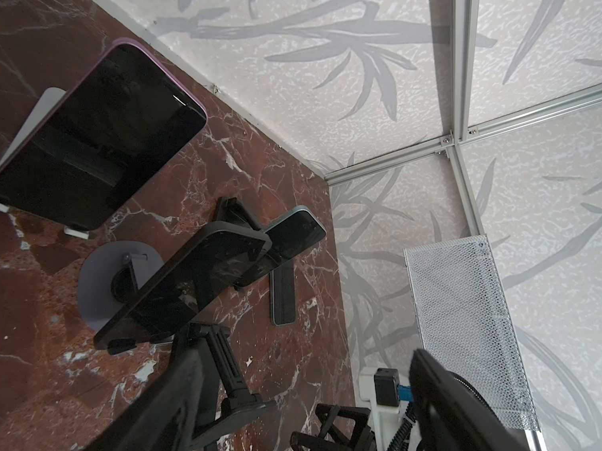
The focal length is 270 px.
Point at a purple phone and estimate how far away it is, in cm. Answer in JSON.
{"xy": [120, 124], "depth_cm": 18.6}
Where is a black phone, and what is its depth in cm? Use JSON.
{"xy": [279, 311], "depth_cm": 47.2}
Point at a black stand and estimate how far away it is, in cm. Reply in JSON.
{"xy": [351, 412], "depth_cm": 38.4}
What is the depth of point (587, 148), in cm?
61.2
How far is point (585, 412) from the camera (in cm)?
53.8
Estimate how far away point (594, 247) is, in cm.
57.7
